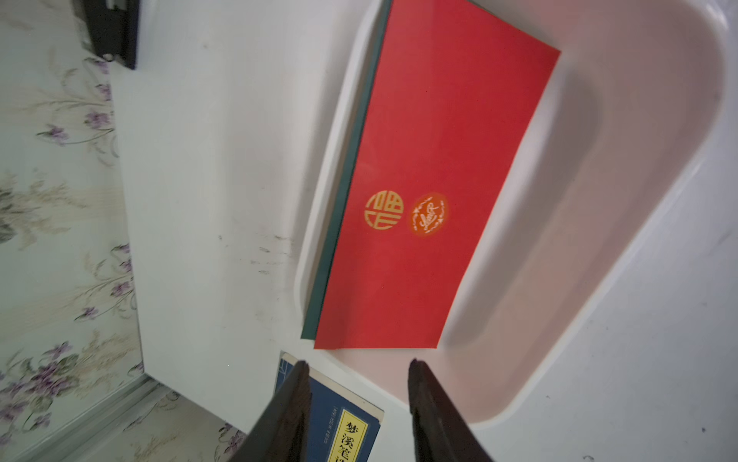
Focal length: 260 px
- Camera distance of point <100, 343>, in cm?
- approx. 38 cm
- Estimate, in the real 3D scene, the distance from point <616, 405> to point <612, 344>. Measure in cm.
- approx. 5 cm
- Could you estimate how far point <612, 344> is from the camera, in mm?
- approx. 187 mm
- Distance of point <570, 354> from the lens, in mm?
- approx. 199 mm
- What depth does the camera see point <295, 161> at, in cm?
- approx. 25 cm
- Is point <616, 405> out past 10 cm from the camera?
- yes
